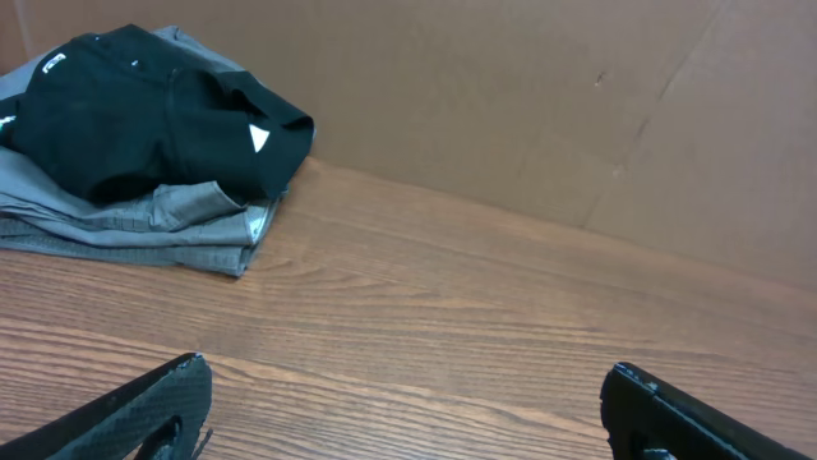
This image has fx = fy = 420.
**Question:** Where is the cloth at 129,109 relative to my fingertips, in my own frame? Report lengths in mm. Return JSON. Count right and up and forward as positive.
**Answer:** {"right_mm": -231, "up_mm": 14, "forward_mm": 275}

